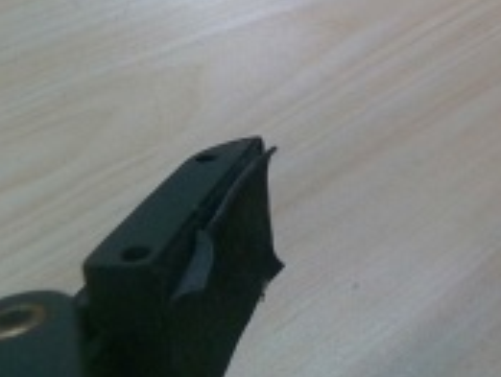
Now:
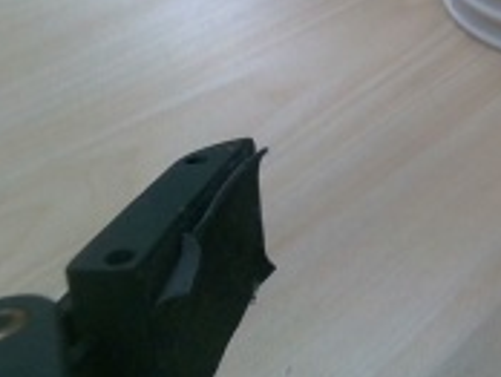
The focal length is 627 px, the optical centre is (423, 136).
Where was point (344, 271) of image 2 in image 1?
[407, 201]
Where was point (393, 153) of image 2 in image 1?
[454, 93]
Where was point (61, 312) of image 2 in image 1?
on the gripper
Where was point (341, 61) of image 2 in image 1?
out of view
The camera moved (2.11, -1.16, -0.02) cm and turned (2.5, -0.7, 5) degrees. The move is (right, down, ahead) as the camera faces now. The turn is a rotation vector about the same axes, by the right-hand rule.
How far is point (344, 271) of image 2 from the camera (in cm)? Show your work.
Same point in image 1: (407, 201)
Lens distortion: small
Without the rotation = (407, 201) rotated by (-2.5, 0.7, -5) degrees = (422, 230)
Disparity in x = 422 − 344 = 78 px
Pixels from centre = 422 − 423 = -1 px
Depth = (focal length × move right − pixels from centre × move ahead) / disparity = (627 × 2.11 − (-1) × (-0.02)) / 78 = (1322.97 − 0.02) / 78 = 1322.95 / 78 = 17.0 cm
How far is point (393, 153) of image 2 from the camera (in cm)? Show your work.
Same point in image 1: (454, 93)
Lens distortion: small
Without the rotation = (454, 93) rotated by (-2.5, 0.7, -5) degrees = (459, 118)
Disparity in x = 459 − 393 = 66 px
Pixels from centre = 459 − 423 = 36 px
Depth = (focal length × move right − pixels from centre × move ahead) / disparity = (627 × 2.11 − 36 × (-0.02)) / 66 = (1322.97 − (-0.72)) / 66 = 1323.69 / 66 = 20.1 cm
